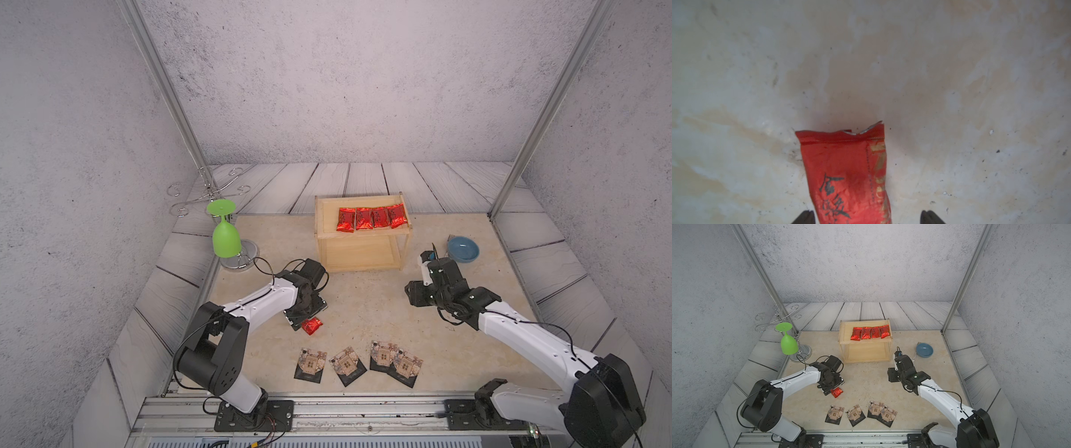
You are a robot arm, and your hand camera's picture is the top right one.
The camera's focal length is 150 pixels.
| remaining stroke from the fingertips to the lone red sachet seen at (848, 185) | 0.7 centimeters |
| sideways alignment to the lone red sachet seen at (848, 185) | left by 1.0 centimeters |
